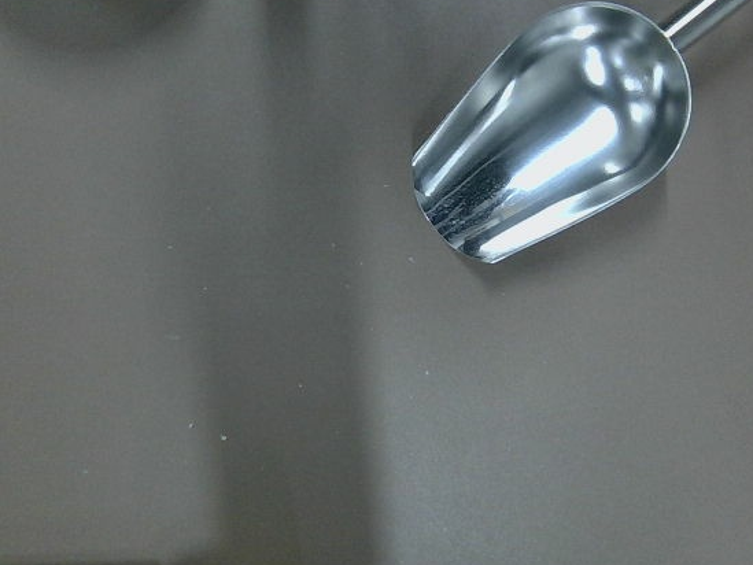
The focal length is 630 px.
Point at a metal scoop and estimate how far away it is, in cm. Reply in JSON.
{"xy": [574, 118], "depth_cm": 32.3}
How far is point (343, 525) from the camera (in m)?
0.348
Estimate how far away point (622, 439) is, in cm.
34.5
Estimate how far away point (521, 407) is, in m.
0.347
